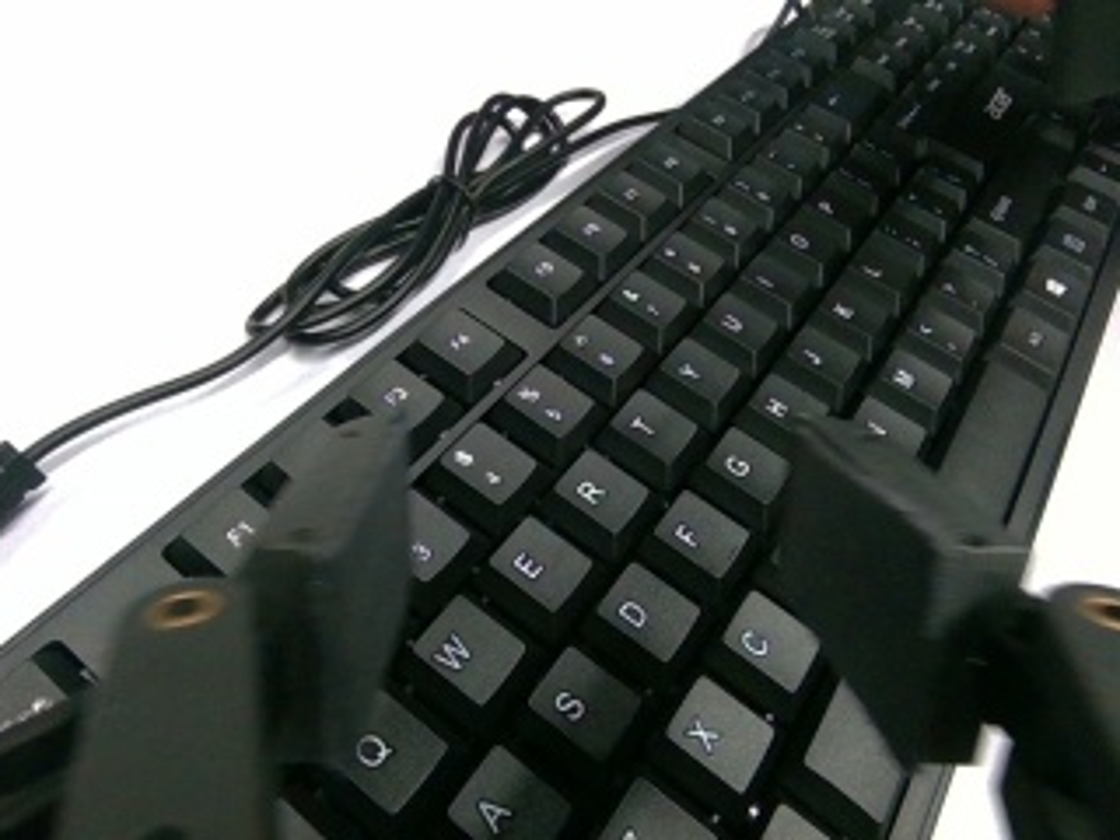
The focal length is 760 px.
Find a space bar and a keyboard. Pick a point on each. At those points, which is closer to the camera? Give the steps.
Space bar: at (988, 456), depth ≈ 15.7 cm
Keyboard: at (845, 250), depth ≈ 19.1 cm
Depths: 15.7 < 19.1
Answer: space bar
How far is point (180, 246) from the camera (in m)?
0.188
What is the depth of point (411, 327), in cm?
15.6
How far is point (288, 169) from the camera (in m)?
0.212
